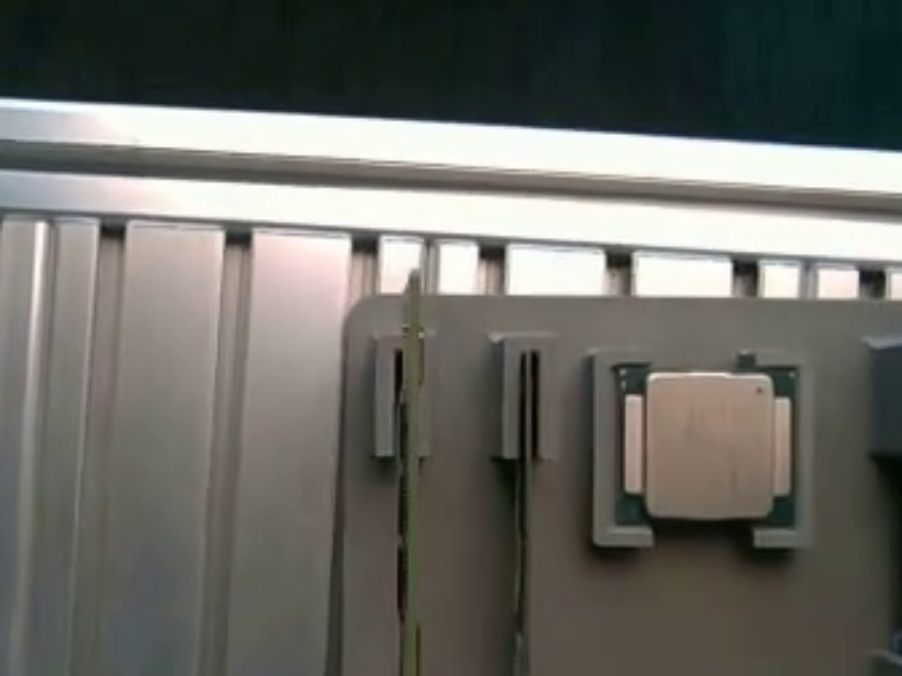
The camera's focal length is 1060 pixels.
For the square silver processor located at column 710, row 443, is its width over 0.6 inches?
yes

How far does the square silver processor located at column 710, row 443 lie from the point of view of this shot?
roughly 12.1 inches

